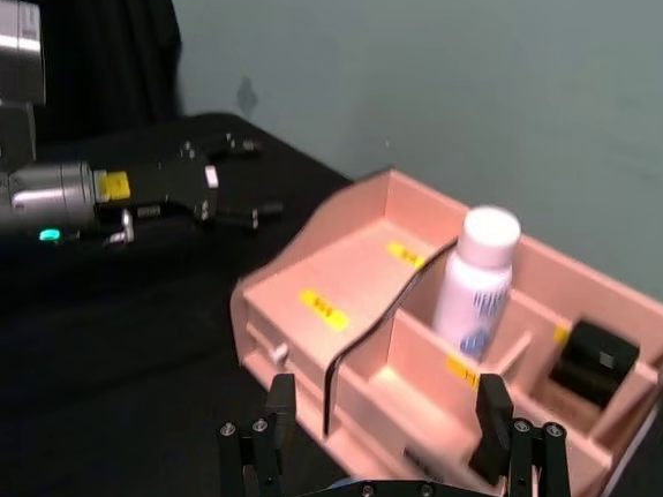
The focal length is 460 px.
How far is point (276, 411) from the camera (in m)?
0.144
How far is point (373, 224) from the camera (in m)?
0.455
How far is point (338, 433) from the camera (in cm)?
35.4
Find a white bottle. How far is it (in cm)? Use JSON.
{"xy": [475, 287], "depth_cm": 28.3}
